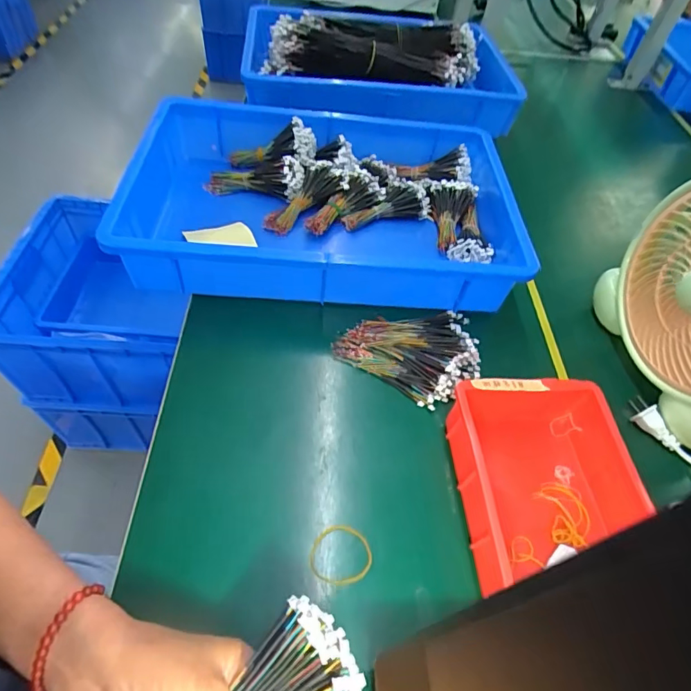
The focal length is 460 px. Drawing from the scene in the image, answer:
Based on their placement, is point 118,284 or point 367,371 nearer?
point 367,371

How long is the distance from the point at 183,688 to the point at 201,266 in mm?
339

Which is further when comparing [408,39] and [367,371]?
[408,39]

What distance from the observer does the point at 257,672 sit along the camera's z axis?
265 mm

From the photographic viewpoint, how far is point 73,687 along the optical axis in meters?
0.246

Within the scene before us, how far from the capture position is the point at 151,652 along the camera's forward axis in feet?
0.820

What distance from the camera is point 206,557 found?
1.119ft

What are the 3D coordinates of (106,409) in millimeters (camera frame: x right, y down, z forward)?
(-513, 138, 982)

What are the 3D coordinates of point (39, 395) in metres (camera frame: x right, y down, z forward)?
(-0.623, 0.101, 0.932)

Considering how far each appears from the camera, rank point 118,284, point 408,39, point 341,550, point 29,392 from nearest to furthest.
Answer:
point 341,550, point 408,39, point 29,392, point 118,284

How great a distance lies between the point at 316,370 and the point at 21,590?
27.8 centimetres

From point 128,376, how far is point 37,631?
0.694m

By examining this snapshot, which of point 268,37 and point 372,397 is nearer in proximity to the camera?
point 372,397

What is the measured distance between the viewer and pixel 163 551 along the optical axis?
33.8cm

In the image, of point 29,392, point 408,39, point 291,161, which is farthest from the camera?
point 29,392

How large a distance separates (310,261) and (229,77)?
2166 millimetres

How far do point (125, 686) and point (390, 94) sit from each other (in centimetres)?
77.2

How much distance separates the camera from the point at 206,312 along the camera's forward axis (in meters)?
0.496

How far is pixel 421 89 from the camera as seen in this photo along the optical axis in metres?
0.709

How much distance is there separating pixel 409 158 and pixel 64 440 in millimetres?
1015

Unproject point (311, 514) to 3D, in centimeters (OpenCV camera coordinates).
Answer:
(-2.8, 13.8, 37.3)

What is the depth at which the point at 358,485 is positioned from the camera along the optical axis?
0.390 metres

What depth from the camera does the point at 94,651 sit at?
24.7 cm
